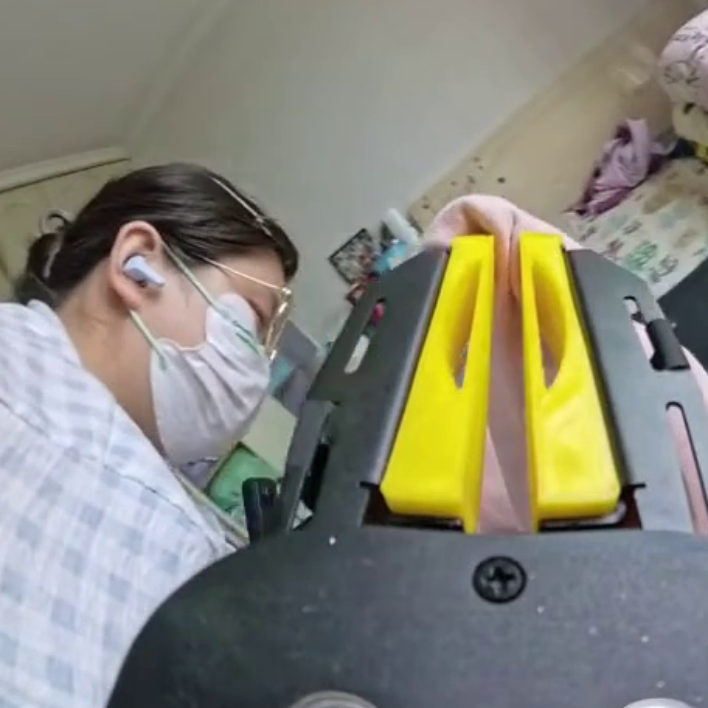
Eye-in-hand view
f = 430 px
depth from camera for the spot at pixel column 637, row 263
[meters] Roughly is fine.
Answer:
Looks like 1.10 m.
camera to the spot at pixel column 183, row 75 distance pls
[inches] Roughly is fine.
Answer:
Depth: 98 in.
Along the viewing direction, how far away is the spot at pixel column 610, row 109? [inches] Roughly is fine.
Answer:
It's roughly 62 in from the lens.
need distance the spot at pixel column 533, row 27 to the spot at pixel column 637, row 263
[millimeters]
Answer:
1381 mm or so.
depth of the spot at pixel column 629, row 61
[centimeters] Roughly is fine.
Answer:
141 cm from the camera.
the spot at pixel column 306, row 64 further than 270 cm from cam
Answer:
No
